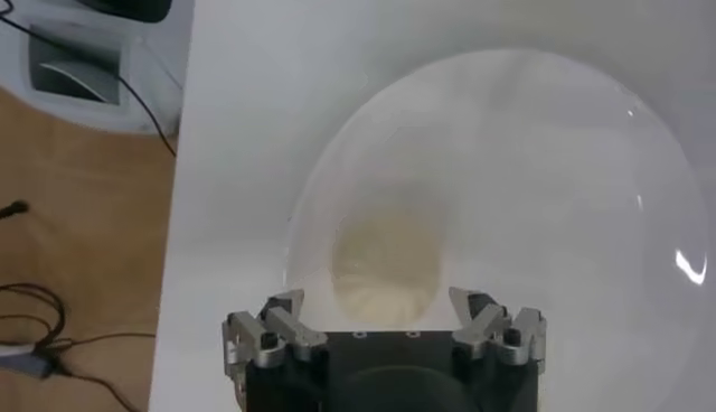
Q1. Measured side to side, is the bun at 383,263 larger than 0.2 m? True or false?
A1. False

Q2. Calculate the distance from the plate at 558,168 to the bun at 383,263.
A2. 15.0 cm

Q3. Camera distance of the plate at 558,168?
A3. 27.6 cm

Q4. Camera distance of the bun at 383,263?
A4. 26.8 cm

